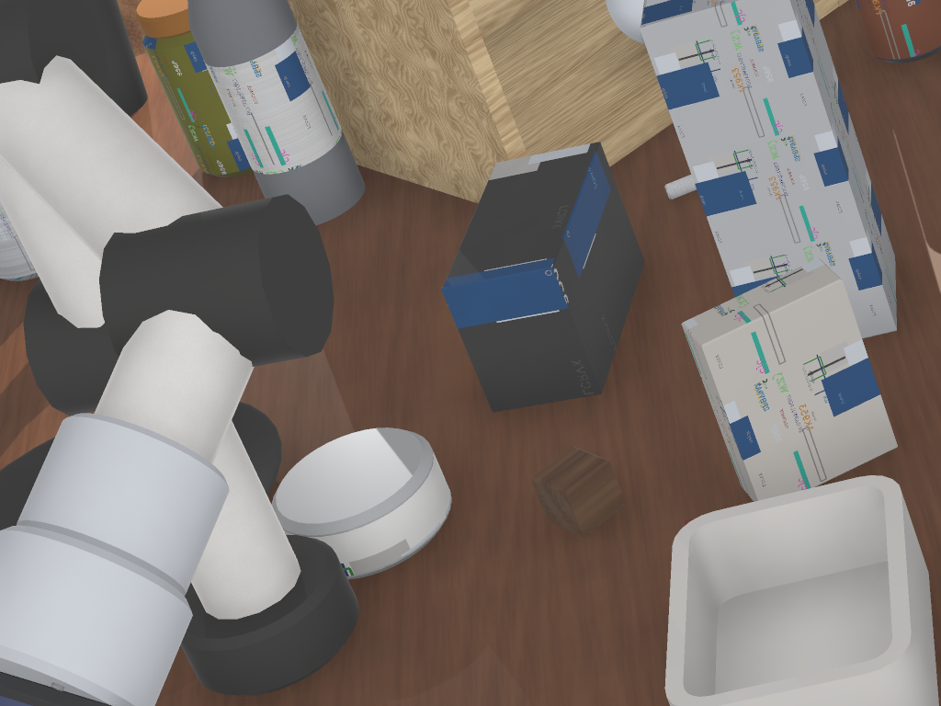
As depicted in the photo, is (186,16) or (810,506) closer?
(810,506)

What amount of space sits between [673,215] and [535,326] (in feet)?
0.593

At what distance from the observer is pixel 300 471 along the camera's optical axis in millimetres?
1394

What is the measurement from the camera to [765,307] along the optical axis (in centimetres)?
125.0

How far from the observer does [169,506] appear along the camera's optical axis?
104.5 centimetres

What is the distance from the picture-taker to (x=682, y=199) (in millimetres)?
1570

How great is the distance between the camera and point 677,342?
4.729 feet

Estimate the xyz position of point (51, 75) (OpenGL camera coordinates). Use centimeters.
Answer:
(-17.1, 11.3, -114.6)

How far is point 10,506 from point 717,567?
46.1 cm

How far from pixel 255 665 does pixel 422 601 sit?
87 millimetres

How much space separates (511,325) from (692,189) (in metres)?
0.205

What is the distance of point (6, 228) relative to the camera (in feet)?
5.781

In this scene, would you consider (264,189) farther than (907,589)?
Yes

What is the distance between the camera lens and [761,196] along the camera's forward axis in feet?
4.412

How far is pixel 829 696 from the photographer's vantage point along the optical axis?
3.607 ft

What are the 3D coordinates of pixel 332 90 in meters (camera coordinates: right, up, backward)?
(-0.085, 0.162, -1.727)

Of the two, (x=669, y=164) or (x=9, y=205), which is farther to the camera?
(x=669, y=164)

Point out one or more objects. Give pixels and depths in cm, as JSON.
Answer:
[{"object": "can", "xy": [367, 498], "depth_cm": 134.9}]
